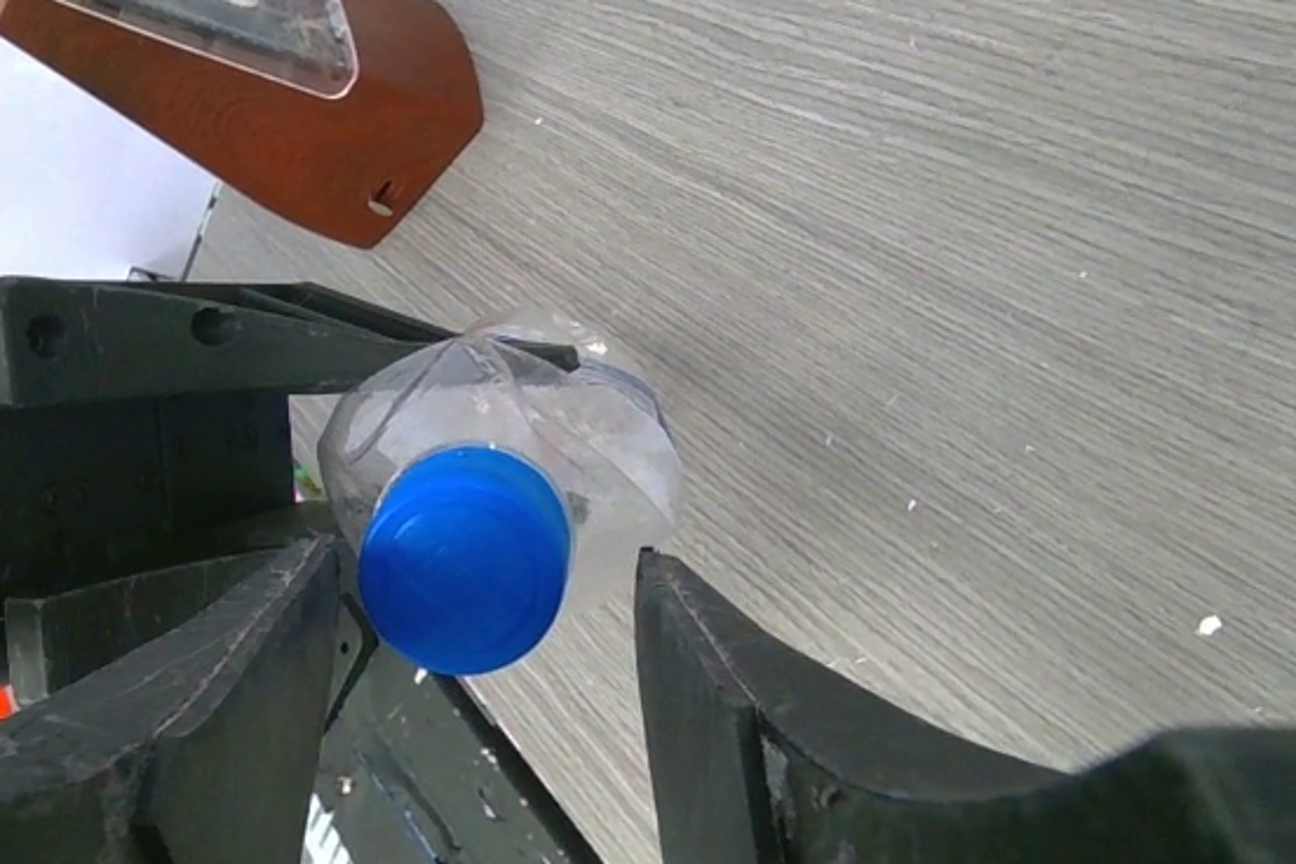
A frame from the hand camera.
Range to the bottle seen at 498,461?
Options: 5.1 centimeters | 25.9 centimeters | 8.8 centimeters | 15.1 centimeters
15.1 centimeters

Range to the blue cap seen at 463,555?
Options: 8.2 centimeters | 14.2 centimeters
14.2 centimeters

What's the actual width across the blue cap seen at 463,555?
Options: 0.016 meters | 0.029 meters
0.029 meters

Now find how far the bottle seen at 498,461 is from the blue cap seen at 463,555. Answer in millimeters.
16 millimeters

